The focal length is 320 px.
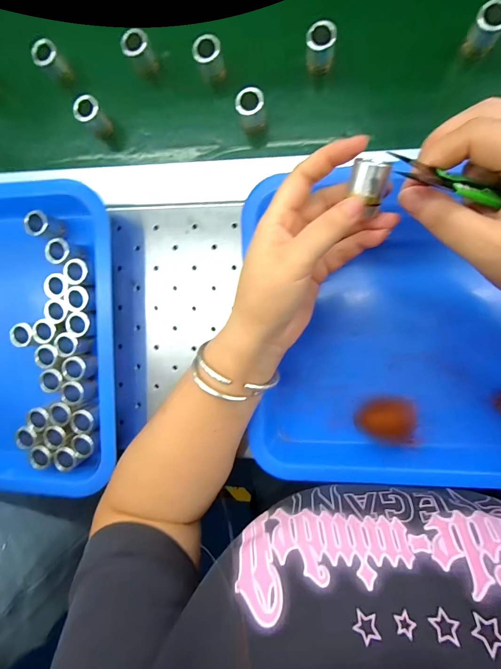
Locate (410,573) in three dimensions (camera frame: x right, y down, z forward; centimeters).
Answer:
(9.8, 14.7, 19.9)

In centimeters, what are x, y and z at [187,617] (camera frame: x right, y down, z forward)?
(-3.6, 16.2, 18.5)

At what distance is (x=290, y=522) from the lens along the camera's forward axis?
0.24 meters

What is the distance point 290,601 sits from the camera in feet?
0.63

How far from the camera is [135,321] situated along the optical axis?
347 millimetres

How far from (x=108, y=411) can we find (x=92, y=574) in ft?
0.40

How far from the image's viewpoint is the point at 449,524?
21.6 cm

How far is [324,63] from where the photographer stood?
0.29m

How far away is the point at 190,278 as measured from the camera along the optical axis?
31.7 cm

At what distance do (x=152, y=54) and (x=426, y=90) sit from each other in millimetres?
265

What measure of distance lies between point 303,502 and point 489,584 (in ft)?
0.39

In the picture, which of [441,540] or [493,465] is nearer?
[441,540]

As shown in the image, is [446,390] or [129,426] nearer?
[446,390]

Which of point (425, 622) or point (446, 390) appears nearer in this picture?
point (425, 622)

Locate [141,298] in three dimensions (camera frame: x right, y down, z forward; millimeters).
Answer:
(-119, -40, 352)

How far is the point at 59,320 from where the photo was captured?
12.11 inches

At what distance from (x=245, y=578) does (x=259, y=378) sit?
0.415ft

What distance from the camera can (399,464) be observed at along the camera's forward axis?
0.28 metres

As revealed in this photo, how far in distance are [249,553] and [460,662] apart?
0.12m

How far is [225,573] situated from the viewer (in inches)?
8.30

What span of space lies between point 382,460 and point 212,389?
0.17 meters

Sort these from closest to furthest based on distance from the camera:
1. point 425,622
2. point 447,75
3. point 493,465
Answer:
point 425,622, point 493,465, point 447,75

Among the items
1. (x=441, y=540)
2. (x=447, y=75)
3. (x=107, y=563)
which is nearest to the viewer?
(x=441, y=540)
